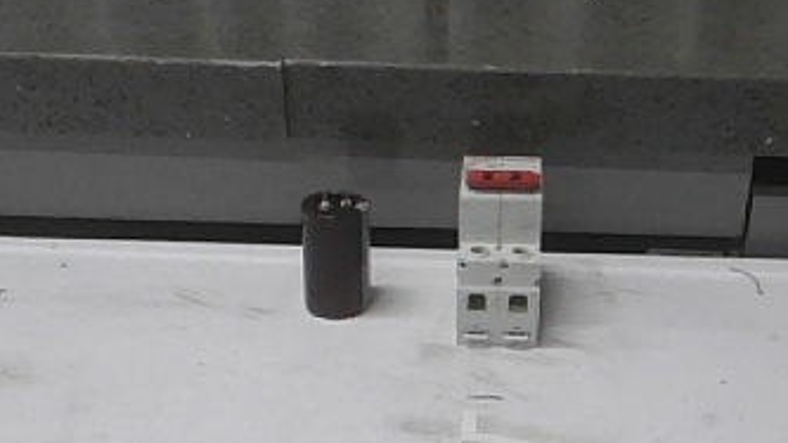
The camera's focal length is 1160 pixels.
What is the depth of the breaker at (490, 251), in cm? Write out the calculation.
Physical span: about 3.4 cm
Opposite edges: (460, 251), (540, 252)
Apparent span = sqrt((540 - 460)^2 + (252 - 251)^2) = 80 px
Distance from the camera = focal length * physical span / apparent span = 1160 * 3.4 / 80 = 49.3 cm
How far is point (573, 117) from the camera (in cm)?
55.3
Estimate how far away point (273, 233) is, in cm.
59.7
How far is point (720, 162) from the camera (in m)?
0.572
